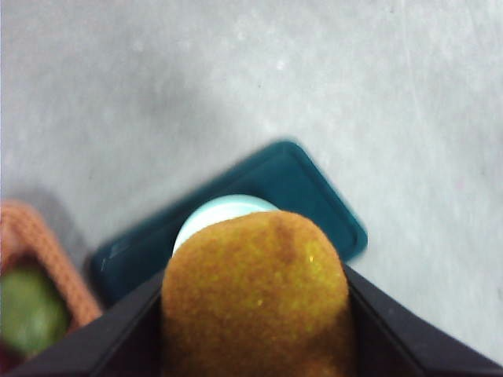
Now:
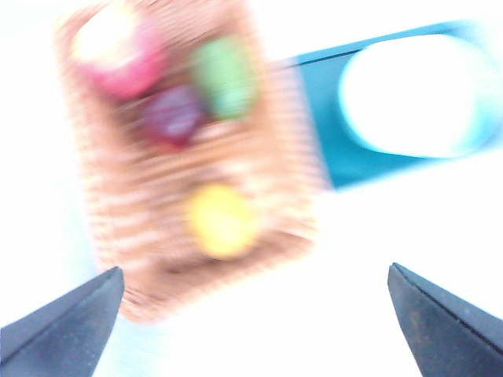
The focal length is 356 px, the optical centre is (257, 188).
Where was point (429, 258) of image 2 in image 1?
out of view
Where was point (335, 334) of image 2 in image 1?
out of view
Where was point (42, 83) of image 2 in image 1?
out of view
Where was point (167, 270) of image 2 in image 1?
out of view
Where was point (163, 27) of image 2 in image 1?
out of view
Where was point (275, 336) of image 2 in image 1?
out of view
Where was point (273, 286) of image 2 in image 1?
out of view
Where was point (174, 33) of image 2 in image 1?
out of view
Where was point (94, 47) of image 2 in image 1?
out of view
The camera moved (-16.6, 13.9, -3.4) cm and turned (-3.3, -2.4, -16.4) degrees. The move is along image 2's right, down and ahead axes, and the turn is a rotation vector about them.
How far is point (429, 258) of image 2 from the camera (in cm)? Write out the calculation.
In image 1: out of view, so can't triangulate
Depth by eye ≈ 40.3 cm
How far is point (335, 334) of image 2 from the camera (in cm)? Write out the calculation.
In image 1: out of view, so can't triangulate
Depth by eye ≈ 37.5 cm
